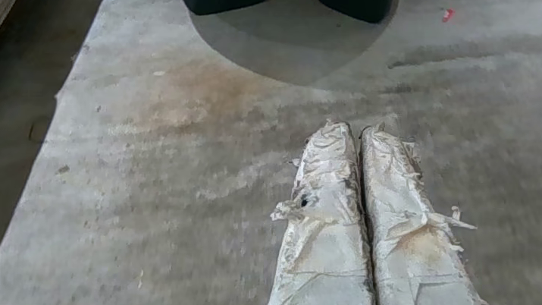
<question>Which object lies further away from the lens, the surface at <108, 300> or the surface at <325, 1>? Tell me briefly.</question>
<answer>The surface at <325, 1> is further away.</answer>
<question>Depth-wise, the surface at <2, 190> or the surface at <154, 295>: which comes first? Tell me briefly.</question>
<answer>It's the surface at <154, 295>.</answer>
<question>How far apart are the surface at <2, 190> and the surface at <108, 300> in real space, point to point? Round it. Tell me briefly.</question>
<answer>Roughly 38 cm in a straight line.</answer>
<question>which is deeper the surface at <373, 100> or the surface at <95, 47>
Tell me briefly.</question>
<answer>The surface at <95, 47>.</answer>
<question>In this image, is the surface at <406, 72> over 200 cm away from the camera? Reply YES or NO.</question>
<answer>NO.</answer>
